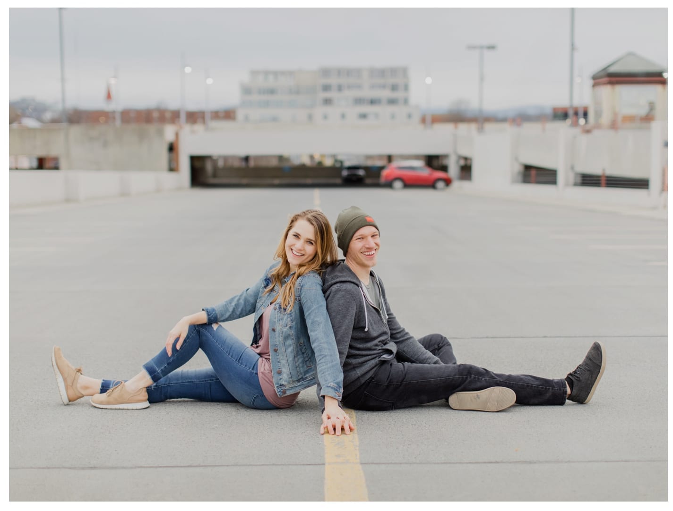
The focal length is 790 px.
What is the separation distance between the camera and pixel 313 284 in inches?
176

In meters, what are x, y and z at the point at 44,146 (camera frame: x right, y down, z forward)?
(-21.97, -8.20, 59.70)

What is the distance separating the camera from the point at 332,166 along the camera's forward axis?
7305cm

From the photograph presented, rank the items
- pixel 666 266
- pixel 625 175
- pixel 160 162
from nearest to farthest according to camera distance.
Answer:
pixel 666 266, pixel 625 175, pixel 160 162

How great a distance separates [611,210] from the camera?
26102mm

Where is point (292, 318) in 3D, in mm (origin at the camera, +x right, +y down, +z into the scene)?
(-250, 354, 4478)

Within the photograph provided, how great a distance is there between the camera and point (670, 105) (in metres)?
4.13

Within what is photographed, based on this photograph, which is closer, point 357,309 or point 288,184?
point 357,309

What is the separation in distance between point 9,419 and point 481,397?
2.81 meters

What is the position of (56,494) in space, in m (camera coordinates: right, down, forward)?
(-1.25, 1.07, 3.55)

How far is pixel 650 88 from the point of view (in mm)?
41201

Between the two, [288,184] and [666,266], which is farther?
[288,184]

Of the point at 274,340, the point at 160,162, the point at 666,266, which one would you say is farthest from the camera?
the point at 160,162

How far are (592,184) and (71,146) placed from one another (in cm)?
3988

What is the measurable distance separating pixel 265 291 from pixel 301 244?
1.22 ft

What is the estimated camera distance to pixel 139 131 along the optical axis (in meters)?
58.1

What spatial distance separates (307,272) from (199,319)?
2.29 ft

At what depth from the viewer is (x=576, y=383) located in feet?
16.1

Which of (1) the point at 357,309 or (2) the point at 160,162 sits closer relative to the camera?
(1) the point at 357,309

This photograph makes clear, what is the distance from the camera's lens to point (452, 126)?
75.3 meters

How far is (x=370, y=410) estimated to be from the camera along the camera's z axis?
480 cm

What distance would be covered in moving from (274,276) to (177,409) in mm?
1071

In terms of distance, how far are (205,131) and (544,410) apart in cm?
5919
